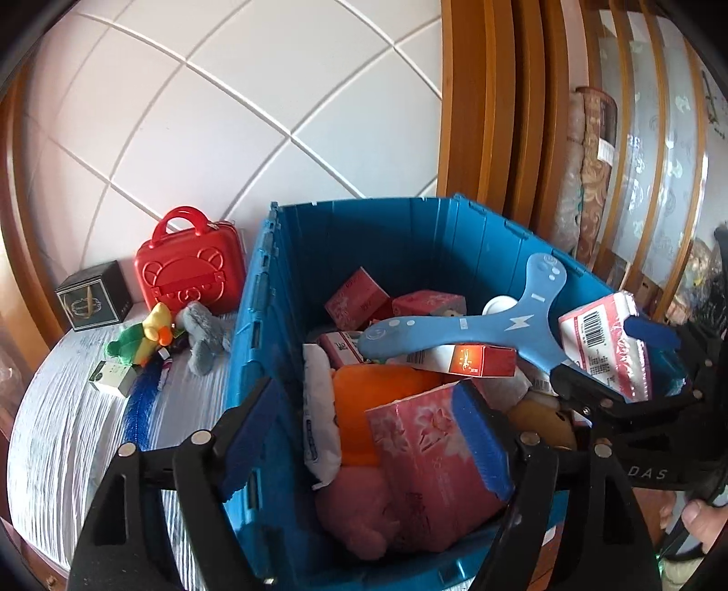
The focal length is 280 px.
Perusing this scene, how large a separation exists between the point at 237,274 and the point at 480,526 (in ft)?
2.18

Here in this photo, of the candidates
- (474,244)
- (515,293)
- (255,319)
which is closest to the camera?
(255,319)

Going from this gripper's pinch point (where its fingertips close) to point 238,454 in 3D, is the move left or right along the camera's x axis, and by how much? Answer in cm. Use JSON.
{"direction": "left", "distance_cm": 3.9}

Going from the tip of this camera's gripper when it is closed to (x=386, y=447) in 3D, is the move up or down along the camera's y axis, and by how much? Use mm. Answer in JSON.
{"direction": "down", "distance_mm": 56}

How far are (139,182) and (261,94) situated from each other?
0.42 metres

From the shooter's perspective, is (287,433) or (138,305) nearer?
(287,433)

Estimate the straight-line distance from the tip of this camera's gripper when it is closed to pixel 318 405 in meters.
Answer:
0.07

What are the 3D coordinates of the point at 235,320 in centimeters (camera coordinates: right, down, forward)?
(-31.7, 3.2, 64.1)

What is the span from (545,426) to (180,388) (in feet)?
1.98

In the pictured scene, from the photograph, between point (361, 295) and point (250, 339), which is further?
point (361, 295)

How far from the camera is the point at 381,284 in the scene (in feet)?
1.99

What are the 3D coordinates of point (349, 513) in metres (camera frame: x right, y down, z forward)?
(-0.010, 0.149, 0.163)

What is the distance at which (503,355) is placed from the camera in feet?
0.59

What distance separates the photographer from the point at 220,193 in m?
0.65

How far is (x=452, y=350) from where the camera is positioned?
205 millimetres

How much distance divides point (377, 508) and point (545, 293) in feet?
0.81

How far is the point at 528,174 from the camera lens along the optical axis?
2.242ft

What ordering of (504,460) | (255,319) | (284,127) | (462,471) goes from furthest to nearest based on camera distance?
(284,127)
(255,319)
(462,471)
(504,460)

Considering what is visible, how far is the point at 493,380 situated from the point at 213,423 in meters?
0.45

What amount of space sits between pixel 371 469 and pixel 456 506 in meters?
0.07

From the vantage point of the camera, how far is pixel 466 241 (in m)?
0.51

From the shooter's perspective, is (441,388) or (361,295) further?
(361,295)

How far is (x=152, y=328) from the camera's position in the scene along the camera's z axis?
48.8 cm

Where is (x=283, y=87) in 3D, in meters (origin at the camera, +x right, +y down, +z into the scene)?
(-0.205, -0.570, 0.533)

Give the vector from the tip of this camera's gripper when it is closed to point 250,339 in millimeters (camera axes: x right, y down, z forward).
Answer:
(-72, -14, 39)

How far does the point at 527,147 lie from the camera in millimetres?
629

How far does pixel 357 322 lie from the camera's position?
52.4 centimetres
